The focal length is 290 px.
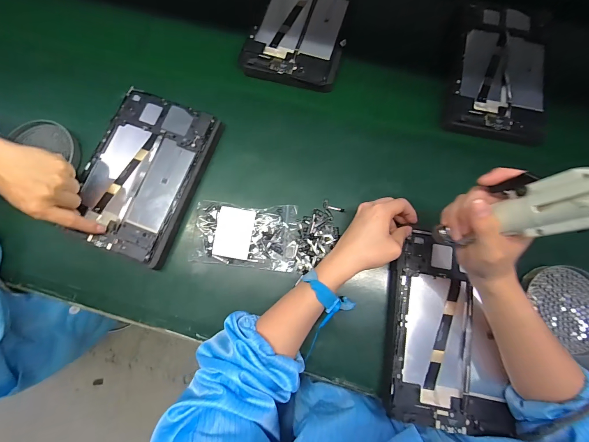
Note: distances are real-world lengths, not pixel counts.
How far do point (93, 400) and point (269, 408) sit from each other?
110.1cm

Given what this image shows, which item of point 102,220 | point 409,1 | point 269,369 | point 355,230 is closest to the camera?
point 269,369

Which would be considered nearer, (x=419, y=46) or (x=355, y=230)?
(x=355, y=230)

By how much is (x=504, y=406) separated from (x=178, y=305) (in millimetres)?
432

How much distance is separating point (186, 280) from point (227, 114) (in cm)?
27.0

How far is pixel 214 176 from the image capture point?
454 millimetres

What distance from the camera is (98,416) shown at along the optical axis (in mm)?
1051

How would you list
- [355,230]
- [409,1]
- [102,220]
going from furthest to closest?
1. [409,1]
2. [102,220]
3. [355,230]

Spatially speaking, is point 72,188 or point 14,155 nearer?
point 14,155

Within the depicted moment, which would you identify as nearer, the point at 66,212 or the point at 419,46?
the point at 66,212

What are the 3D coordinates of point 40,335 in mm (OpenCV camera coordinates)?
(-526, 236, 600)

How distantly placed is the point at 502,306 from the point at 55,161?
55.2cm

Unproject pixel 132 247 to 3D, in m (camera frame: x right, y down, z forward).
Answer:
(-0.226, 0.036, 0.406)

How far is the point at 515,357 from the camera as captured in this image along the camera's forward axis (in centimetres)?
34.0

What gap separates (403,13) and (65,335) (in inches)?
37.92

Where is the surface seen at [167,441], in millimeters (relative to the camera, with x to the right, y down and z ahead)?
(-135, 233, 313)

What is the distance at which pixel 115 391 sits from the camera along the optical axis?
106.4 cm

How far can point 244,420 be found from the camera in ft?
1.01

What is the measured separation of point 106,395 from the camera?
3.479 ft

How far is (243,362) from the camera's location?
12.82 inches

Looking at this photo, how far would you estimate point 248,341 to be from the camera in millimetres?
332

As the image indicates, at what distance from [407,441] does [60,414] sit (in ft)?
4.29

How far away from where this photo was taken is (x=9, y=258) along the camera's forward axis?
435 mm
